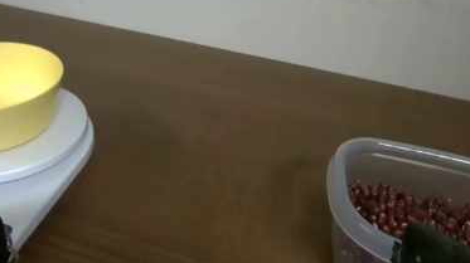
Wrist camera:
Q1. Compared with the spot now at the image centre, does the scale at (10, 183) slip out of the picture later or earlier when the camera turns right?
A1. earlier

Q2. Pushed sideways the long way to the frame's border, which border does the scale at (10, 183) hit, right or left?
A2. right

